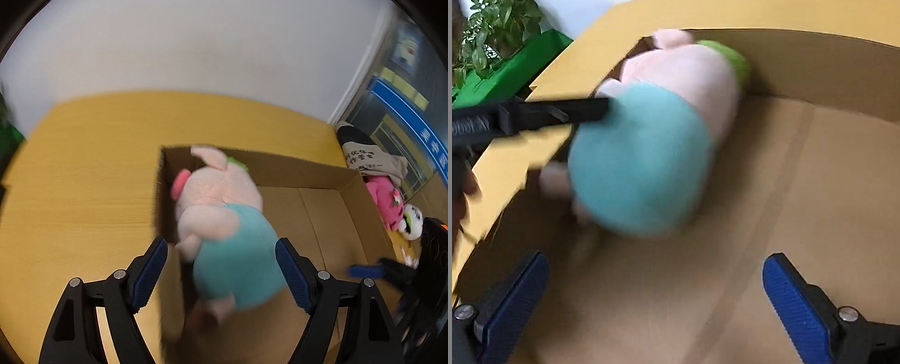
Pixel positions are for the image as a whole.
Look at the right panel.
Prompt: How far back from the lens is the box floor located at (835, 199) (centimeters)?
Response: 17.7 cm.

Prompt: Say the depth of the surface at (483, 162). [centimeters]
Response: 42.4 cm.

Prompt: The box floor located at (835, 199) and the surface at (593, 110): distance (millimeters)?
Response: 169 mm.

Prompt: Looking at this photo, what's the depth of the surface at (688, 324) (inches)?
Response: 6.5 in.

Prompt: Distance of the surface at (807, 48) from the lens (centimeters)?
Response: 19.8 cm.

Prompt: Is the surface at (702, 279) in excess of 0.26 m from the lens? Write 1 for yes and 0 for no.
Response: 0

